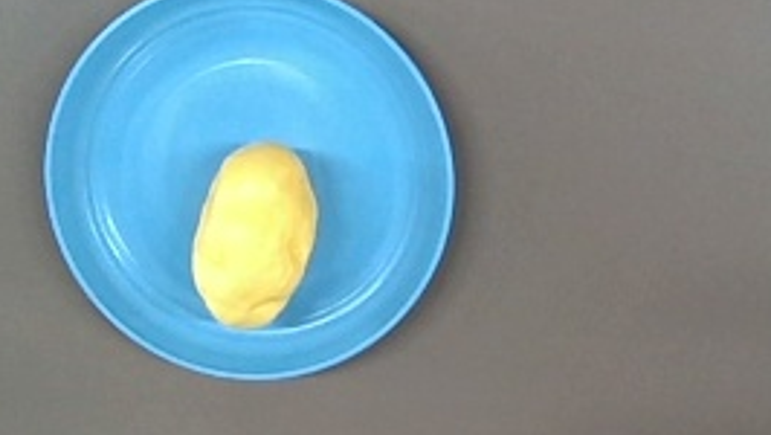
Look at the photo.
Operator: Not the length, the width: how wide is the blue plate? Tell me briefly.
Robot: Just about 19.9 cm.
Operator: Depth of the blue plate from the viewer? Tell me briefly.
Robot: The depth is 55.2 cm.
